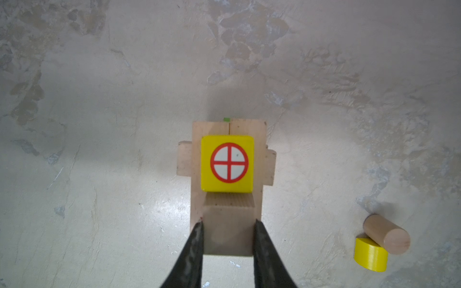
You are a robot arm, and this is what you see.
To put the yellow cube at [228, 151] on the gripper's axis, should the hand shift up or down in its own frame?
up
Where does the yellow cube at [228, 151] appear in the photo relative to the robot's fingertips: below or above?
above
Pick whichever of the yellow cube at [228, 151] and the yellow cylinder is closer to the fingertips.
the yellow cube
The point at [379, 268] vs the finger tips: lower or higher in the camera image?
lower
